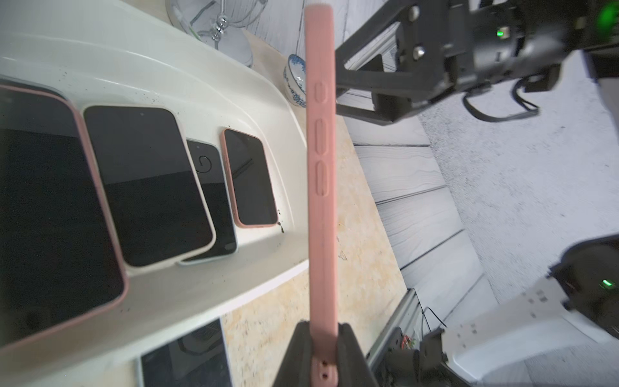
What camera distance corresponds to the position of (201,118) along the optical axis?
1.026 ft

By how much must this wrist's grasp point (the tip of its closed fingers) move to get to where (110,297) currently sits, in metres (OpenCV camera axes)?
(-0.140, 0.009, 0.051)

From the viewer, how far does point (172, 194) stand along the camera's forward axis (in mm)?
206

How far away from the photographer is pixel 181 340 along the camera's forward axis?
204 millimetres

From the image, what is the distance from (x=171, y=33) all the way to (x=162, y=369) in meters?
0.319

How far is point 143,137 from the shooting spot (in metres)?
0.204

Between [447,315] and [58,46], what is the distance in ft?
3.039

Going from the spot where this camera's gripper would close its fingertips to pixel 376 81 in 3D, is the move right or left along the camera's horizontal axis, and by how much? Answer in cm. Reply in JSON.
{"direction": "right", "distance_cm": 3.9}

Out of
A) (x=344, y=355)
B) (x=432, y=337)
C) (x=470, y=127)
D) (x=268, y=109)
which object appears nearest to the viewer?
(x=344, y=355)

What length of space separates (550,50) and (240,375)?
39.2 centimetres

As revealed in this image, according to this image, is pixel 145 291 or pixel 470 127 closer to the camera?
pixel 145 291

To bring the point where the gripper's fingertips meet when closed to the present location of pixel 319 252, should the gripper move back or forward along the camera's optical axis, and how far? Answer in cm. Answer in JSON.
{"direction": "back", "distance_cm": 1.9}

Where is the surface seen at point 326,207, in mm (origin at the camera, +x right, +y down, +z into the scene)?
(3, 1, 75)

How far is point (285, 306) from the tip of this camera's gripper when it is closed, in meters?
0.246

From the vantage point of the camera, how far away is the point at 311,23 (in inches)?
2.89

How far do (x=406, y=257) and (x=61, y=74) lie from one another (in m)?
0.796

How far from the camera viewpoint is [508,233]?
592 millimetres

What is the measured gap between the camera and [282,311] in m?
0.312

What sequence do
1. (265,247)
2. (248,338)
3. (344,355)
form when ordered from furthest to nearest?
(265,247) > (248,338) > (344,355)

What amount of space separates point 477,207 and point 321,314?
72.0 centimetres

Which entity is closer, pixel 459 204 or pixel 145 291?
pixel 145 291

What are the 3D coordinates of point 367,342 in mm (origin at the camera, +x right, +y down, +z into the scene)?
(102, 263, 440)

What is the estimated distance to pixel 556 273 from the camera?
280mm

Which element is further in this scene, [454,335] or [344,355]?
[454,335]

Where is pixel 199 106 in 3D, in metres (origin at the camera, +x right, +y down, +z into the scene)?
(-0.171, -0.134, 0.316)

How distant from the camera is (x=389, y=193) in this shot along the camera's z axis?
2.413ft

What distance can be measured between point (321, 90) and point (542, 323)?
401mm
